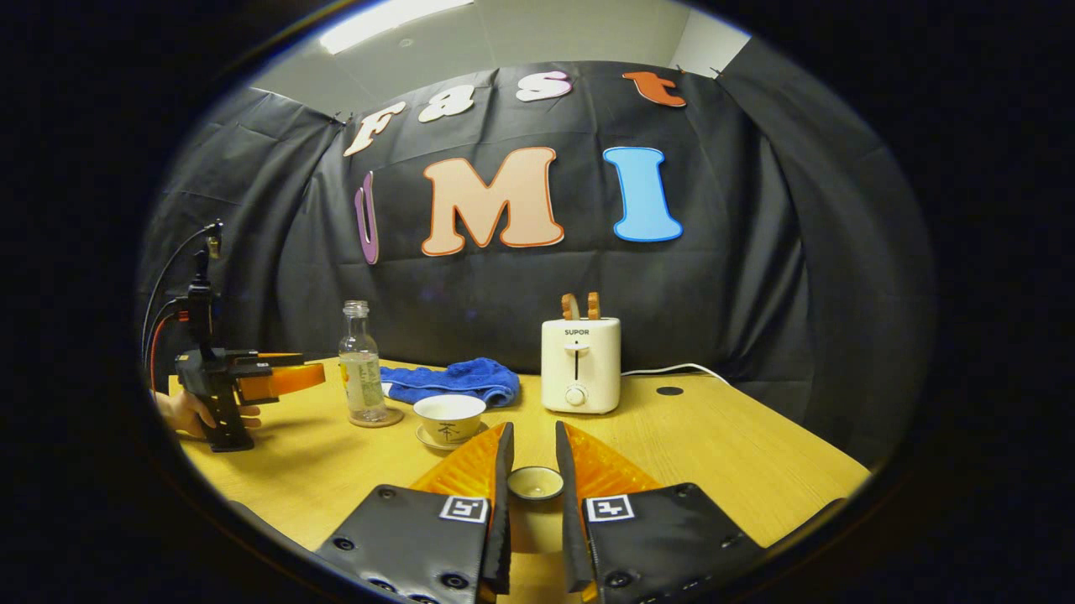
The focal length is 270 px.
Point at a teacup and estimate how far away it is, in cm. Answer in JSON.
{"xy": [449, 412], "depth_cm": 29.7}
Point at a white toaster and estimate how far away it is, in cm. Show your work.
Position in the image: (580, 342)
Edge pixels: (541, 365), (620, 365)
Span in pixels = 620 − 541 = 79 px
Physical span ≈ 12.5 cm
Depth = focal length × physical span / span in pixels = 270 × 12.5 / 79 = 42.7 cm
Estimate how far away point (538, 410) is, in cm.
43.2
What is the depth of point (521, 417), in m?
0.40
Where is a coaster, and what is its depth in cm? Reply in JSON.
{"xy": [393, 418], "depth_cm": 34.6}
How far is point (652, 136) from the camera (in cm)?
53.5
